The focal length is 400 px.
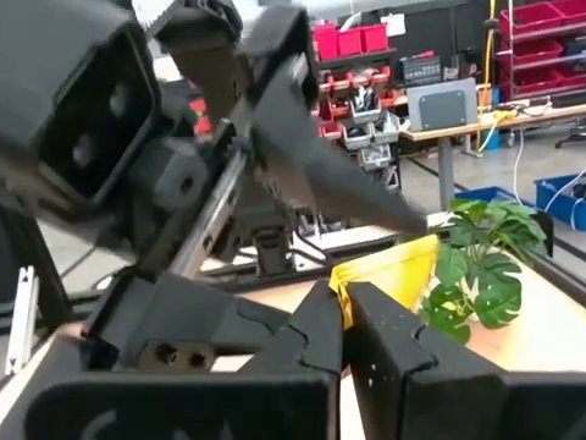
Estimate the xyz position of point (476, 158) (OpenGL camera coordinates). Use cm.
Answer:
(180.1, 60.4, -381.2)

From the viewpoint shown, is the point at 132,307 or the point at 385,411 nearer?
the point at 385,411

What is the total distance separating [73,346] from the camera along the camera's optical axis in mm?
122

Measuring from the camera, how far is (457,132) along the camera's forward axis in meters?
2.053

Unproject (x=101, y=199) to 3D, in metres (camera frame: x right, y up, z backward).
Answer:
(-0.062, 0.006, -0.129)

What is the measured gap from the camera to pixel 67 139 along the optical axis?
106 mm

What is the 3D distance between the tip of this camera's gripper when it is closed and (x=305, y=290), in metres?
0.510

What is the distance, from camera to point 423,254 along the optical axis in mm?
127

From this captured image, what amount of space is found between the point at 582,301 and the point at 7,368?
746mm

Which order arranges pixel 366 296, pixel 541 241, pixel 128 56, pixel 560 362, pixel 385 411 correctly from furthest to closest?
1. pixel 541 241
2. pixel 560 362
3. pixel 128 56
4. pixel 366 296
5. pixel 385 411

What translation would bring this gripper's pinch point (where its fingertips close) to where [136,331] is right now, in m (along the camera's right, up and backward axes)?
(-0.061, -0.015, -0.011)

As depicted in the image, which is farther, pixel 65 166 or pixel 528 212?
pixel 528 212

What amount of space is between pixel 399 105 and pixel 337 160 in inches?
88.16

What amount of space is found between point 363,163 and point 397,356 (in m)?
2.180

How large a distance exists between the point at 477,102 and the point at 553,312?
1983 millimetres

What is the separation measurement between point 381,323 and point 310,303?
17 mm

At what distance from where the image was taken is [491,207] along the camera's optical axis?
456mm

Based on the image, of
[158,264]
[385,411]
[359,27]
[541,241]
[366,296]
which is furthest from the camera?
[359,27]

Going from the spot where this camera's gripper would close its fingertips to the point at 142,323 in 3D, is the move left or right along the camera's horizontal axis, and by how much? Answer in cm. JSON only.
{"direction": "left", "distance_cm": 5.9}

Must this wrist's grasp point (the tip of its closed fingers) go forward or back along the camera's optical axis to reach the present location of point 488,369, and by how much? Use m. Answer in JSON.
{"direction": "back", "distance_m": 0.051}

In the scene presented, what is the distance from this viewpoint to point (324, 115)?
215.6 centimetres

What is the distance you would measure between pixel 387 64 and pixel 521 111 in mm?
826

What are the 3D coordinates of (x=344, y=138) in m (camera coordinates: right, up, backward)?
(0.283, 0.440, -2.139)

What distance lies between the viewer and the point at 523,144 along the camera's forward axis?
3967 millimetres

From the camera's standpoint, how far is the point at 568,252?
2147mm

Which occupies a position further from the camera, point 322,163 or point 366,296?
point 322,163

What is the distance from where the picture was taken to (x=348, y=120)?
210.9 centimetres
